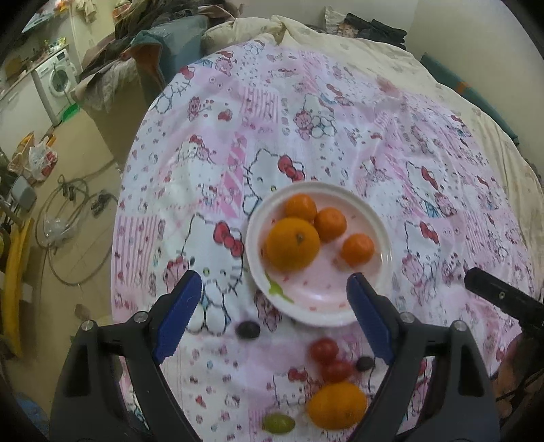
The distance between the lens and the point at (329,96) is 46.2 cm.
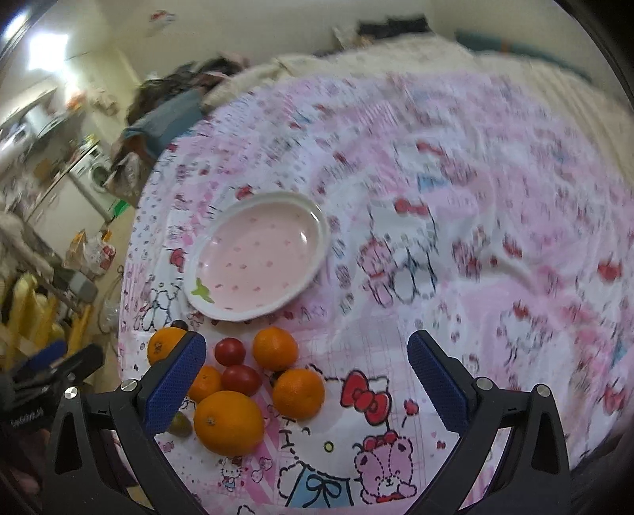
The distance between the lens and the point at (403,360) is 18.5 cm.
